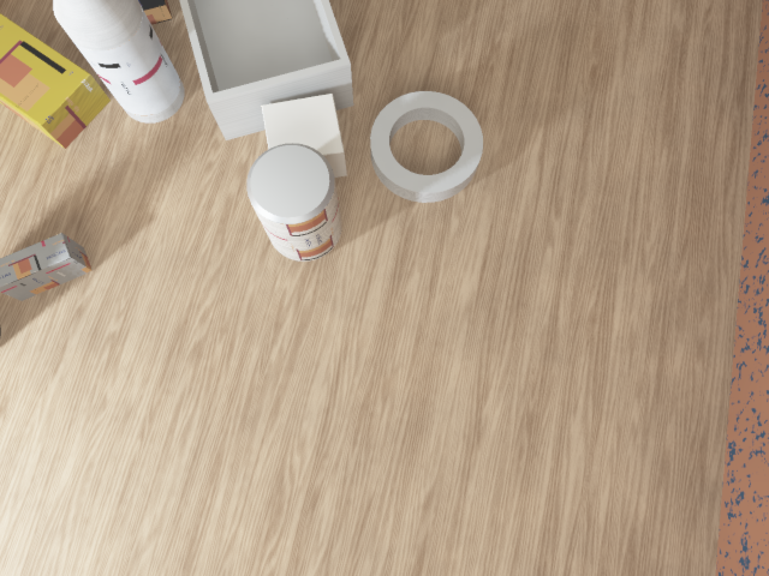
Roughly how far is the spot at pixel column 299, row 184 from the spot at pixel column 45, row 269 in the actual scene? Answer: 0.255 metres.
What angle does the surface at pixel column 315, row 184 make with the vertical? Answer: 90°.
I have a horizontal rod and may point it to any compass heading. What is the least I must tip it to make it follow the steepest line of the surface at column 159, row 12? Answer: 90°.
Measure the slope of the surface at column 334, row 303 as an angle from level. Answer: 0°.
